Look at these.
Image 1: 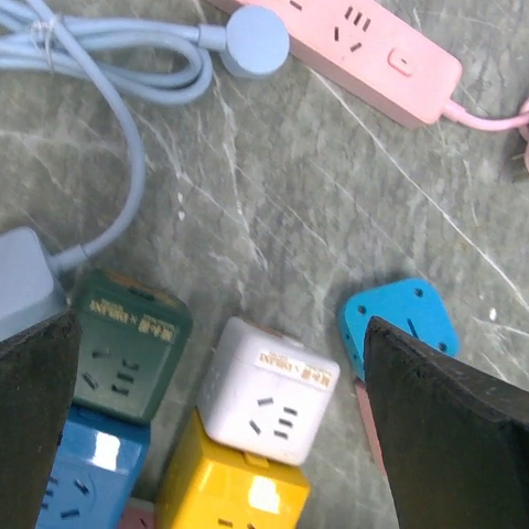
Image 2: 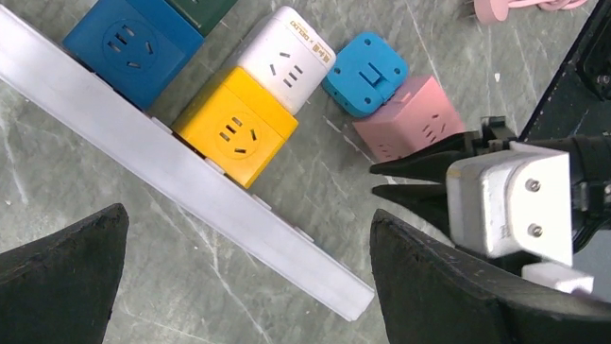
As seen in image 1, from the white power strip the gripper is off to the right.
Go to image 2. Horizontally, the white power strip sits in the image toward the left.
